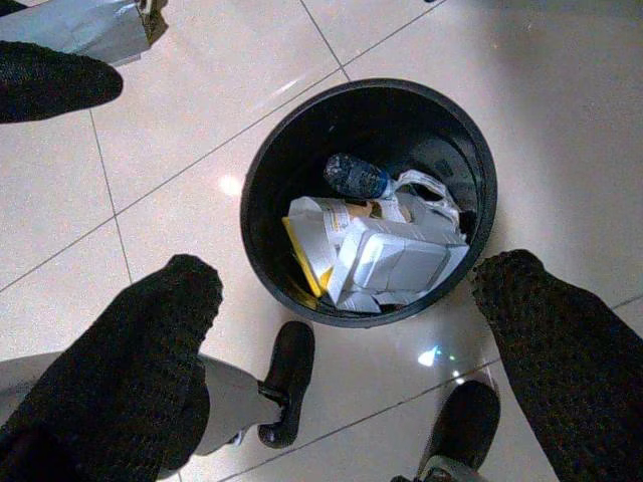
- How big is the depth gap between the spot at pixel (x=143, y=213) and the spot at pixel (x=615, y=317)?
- It's 73.4 cm deeper.
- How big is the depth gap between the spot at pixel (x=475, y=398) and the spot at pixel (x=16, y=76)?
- It's 37.3 cm deeper.
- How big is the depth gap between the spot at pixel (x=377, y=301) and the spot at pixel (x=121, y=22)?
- It's 28.4 cm deeper.
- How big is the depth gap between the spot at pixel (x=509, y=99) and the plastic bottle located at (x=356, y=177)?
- It's 10.6 cm deeper.
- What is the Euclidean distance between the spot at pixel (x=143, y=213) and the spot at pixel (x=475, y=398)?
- It's about 67.5 cm.
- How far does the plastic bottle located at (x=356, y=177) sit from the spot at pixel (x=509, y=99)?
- Roughly 28.7 cm in a straight line.
